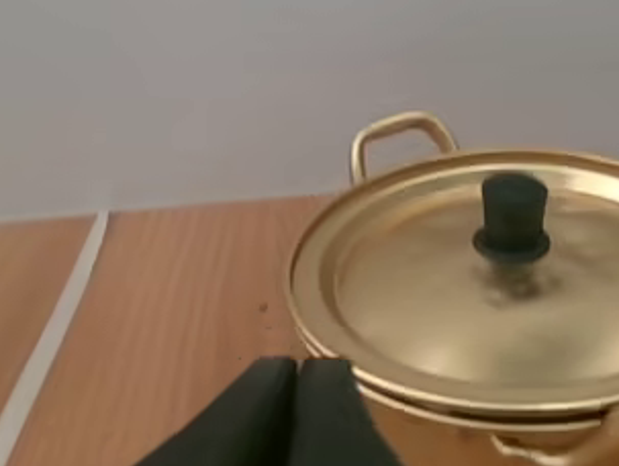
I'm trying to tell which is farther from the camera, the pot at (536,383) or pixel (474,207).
pixel (474,207)
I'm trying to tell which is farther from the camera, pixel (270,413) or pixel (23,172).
pixel (23,172)
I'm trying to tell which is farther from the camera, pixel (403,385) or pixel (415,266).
pixel (415,266)
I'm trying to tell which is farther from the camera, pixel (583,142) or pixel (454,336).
pixel (583,142)
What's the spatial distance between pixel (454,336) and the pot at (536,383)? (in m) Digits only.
0.033
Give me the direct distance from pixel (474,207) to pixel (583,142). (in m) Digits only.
0.193
